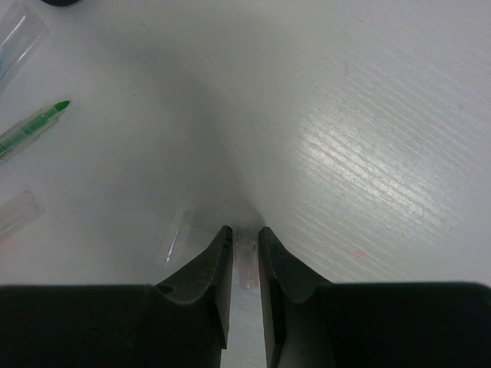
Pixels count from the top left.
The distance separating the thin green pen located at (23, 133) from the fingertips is 0.119 m.
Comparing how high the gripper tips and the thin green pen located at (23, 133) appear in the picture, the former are lower.
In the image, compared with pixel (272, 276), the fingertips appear higher.
